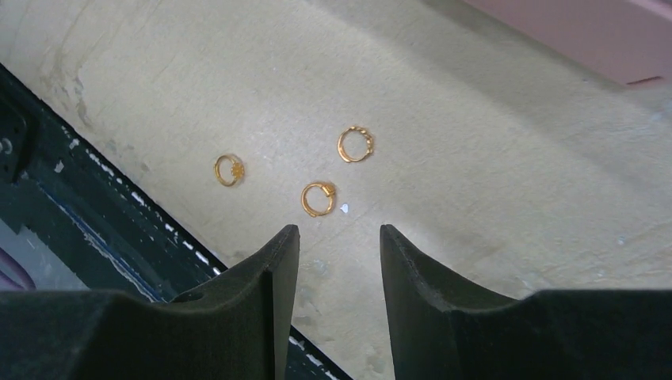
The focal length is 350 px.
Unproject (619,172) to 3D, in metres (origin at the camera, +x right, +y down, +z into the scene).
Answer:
(0.133, -0.011, 0.163)

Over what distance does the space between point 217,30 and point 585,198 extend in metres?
0.232

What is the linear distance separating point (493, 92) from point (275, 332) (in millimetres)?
153

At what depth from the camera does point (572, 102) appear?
0.163 meters

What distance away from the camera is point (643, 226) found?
0.539 feet

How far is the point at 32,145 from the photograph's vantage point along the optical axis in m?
0.293

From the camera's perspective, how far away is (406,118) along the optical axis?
0.625ft

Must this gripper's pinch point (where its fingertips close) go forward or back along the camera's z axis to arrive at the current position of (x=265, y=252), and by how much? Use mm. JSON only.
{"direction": "back", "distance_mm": 41}

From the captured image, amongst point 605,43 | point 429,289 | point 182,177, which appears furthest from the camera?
point 182,177

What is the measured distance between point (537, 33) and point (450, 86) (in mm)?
44

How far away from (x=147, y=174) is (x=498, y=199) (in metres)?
0.247

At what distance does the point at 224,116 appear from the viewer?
0.751ft

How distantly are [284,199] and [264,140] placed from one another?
0.133ft

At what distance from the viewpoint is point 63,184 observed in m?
0.291

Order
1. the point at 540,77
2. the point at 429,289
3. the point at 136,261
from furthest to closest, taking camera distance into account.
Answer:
1. the point at 136,261
2. the point at 540,77
3. the point at 429,289

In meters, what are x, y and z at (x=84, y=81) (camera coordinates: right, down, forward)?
(-0.201, -0.089, 0.265)

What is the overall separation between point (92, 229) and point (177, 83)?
0.507ft

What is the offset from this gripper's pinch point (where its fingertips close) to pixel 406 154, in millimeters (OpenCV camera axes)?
(38, -38, 45)

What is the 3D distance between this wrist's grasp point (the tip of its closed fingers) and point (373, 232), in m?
0.065

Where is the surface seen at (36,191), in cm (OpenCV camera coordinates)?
(-27.1, -0.4, 30.1)

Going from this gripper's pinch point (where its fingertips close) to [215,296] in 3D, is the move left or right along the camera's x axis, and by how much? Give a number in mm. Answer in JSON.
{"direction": "left", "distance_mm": 25}

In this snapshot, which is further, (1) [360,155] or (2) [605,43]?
(1) [360,155]

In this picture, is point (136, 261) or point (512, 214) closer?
point (512, 214)

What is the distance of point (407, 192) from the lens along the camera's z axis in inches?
7.83

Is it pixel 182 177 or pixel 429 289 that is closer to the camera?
pixel 429 289

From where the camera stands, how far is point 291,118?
213 millimetres

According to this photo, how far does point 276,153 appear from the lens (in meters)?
0.221
